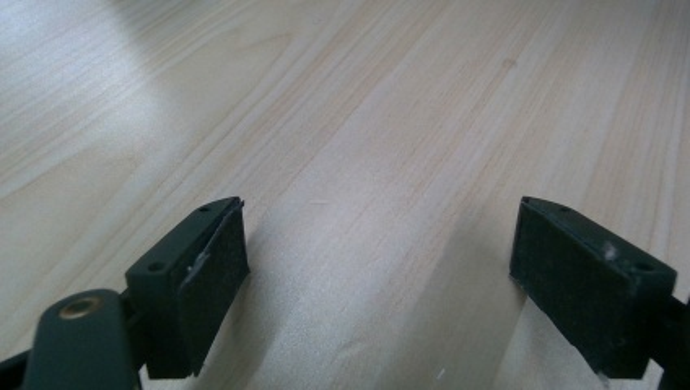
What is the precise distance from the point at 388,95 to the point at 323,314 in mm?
85

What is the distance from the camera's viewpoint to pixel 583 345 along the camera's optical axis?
6.8 centimetres

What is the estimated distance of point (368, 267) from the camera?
103mm

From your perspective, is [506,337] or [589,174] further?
[589,174]

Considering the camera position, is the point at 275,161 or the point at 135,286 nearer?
the point at 135,286

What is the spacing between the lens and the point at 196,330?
0.067m

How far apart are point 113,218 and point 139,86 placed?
5.8 cm

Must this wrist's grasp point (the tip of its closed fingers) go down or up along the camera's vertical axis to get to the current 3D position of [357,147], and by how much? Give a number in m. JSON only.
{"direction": "up", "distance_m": 0.024}

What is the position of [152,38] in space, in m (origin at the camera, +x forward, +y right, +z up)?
(0.153, -0.084, 0.069)

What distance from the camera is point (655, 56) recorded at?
0.492 ft

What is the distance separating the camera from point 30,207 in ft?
0.368

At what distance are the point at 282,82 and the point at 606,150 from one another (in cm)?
12.2

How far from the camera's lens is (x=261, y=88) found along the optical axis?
0.138m

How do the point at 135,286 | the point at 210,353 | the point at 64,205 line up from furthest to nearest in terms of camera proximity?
the point at 64,205 > the point at 210,353 > the point at 135,286

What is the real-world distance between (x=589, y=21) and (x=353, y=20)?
10.9cm

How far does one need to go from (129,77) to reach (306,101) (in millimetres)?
73

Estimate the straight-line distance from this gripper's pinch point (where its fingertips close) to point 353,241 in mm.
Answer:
11

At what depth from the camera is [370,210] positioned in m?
0.112

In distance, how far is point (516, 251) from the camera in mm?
95

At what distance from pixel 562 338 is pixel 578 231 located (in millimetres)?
40

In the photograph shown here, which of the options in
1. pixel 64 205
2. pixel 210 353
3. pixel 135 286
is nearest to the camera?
pixel 135 286

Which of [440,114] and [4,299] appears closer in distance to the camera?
[4,299]

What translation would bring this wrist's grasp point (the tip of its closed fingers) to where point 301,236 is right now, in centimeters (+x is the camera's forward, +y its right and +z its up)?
(-0.6, -2.3, -0.5)

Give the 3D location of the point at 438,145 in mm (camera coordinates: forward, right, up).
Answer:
(125, 33, 18)

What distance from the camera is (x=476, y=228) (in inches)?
4.31

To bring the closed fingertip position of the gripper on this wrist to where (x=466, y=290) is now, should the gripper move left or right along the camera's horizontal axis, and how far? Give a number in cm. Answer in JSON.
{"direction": "right", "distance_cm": 2.5}

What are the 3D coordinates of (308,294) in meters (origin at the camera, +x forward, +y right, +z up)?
(0.099, -0.010, -0.028)
